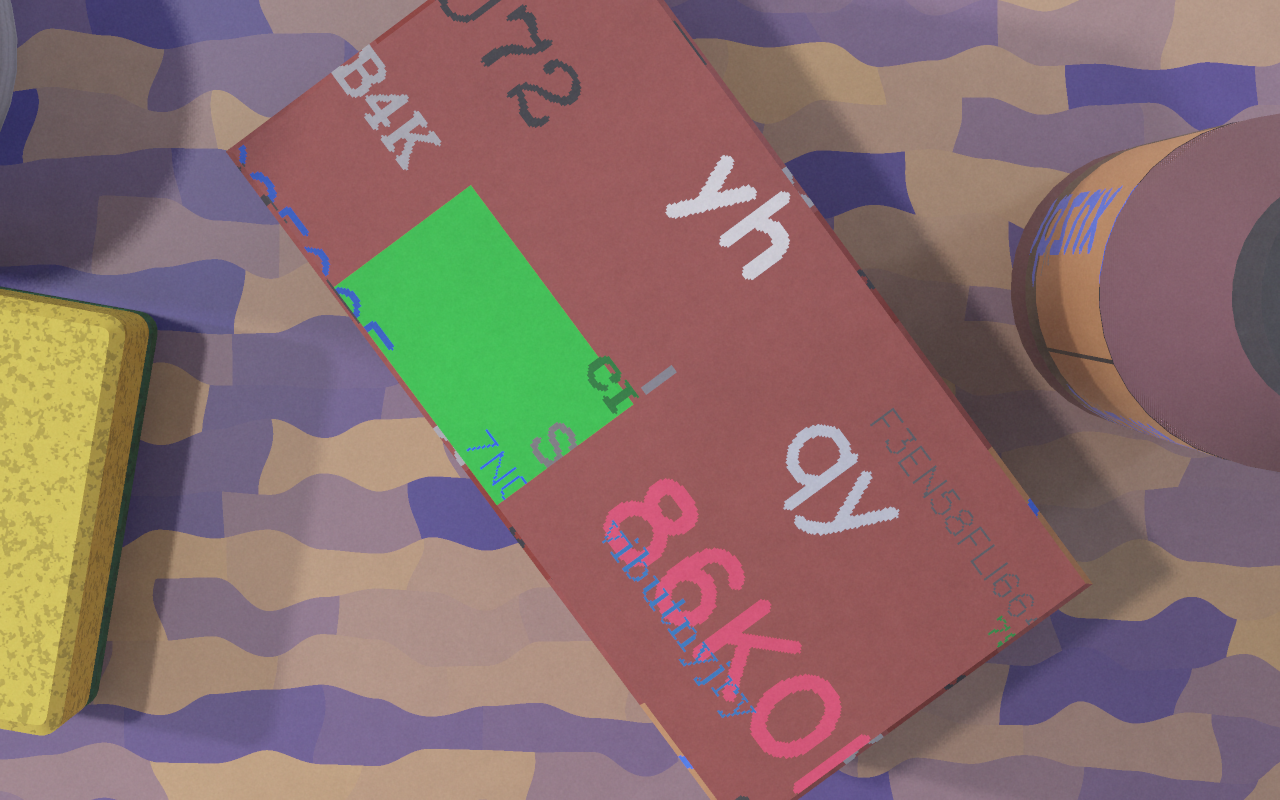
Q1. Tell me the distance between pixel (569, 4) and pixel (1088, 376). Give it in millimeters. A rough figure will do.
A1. 93

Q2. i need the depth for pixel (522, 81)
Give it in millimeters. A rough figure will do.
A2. 312

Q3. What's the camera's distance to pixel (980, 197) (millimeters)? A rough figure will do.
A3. 387

